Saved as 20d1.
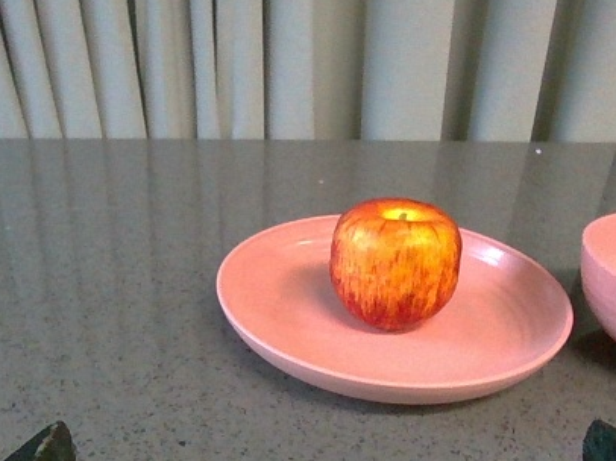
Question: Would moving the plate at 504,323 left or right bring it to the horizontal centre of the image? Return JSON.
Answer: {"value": "left"}

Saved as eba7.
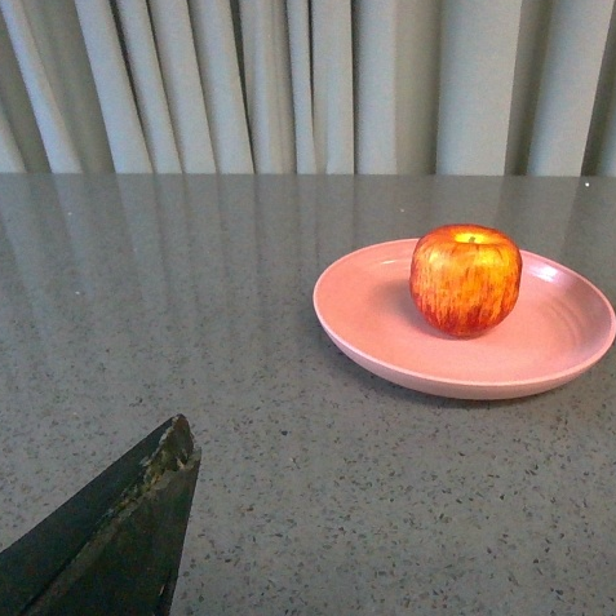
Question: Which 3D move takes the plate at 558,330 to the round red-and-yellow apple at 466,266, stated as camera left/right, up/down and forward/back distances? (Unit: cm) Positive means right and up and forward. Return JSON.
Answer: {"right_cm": -6.8, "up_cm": 3.8, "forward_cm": -3.9}

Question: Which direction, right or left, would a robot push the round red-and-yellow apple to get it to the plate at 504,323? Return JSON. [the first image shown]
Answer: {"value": "right"}

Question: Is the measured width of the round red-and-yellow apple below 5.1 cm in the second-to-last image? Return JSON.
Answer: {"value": false}

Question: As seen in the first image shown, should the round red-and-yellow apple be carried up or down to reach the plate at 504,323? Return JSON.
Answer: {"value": "down"}

